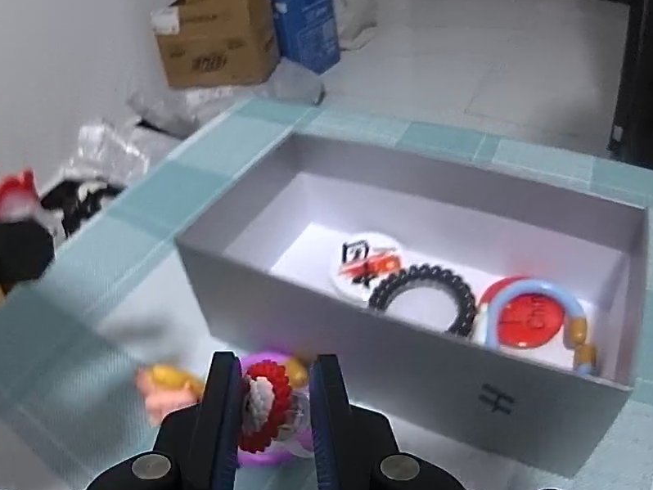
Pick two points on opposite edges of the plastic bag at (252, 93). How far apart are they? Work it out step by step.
Physical size ≈ 46.2 cm
Edges: (143, 119), (321, 78)
Apparent size = √((321 − 143)² + (119 − 78)²) = 183 px
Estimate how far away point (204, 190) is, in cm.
33.9
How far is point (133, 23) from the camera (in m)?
1.147
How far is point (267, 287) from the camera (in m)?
0.183
